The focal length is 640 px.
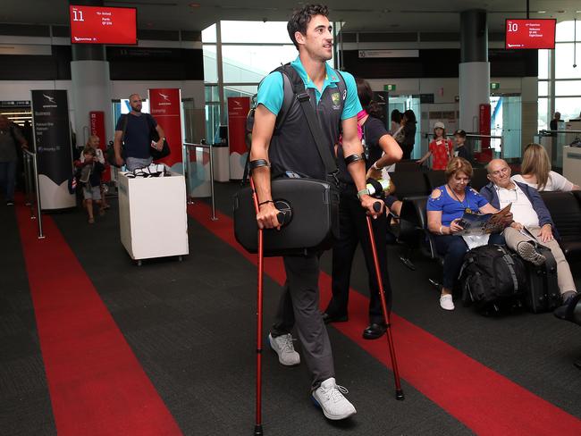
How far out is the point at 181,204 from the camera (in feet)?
21.5

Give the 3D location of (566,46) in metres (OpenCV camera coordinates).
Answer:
(9.39, -5.86, 21.94)

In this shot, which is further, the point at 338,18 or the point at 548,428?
the point at 338,18

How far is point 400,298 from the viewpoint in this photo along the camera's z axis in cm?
505

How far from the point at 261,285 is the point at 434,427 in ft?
3.31

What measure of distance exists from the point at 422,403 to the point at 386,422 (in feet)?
0.94

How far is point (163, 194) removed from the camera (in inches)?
254

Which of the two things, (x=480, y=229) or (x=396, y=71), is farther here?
(x=396, y=71)

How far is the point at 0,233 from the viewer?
870 centimetres

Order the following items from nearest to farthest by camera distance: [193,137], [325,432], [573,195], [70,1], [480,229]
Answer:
[325,432]
[480,229]
[573,195]
[70,1]
[193,137]

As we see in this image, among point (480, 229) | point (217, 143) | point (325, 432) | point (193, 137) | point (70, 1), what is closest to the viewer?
point (325, 432)

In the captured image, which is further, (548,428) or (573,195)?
(573,195)

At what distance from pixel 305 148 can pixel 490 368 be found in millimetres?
1680

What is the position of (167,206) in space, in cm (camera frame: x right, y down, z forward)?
(-124, -11, 651)

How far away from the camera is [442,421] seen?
2941 mm

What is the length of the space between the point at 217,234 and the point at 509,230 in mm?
4222

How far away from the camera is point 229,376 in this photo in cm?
353

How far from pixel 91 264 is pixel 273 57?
48.9ft

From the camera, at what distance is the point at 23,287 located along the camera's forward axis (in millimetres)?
5770

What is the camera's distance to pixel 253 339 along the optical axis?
162 inches

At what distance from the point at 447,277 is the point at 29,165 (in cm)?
799

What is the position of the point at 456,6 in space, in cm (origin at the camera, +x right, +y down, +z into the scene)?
(418, -533, 1625)

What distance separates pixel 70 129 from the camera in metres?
10.2
